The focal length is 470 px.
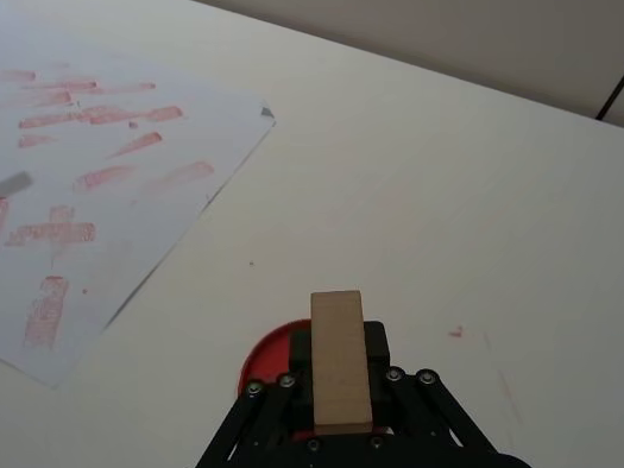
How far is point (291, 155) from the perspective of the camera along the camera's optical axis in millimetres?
292

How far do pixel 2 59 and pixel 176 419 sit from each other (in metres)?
0.288

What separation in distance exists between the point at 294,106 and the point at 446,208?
12.6cm

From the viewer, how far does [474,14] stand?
320 mm

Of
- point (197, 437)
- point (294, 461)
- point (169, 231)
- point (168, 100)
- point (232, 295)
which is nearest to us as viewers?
point (294, 461)

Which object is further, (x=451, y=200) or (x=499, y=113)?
(x=499, y=113)

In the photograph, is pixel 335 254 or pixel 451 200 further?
pixel 451 200

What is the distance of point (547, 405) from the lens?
0.674 feet

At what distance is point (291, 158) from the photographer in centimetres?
29.0

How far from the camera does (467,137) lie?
31.2cm

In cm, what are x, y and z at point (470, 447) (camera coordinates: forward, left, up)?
(11.8, -4.0, -5.4)

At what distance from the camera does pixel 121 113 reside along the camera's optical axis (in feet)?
0.998

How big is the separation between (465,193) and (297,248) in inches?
4.35

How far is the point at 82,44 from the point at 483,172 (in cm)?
30.1

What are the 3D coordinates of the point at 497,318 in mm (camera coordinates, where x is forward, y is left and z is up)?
(231, -92, -42)

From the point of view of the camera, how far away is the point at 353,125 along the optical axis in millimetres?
313

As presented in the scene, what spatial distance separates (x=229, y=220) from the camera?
0.258 meters

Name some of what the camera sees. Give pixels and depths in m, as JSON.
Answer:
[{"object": "stamp", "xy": [338, 360], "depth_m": 0.147}]
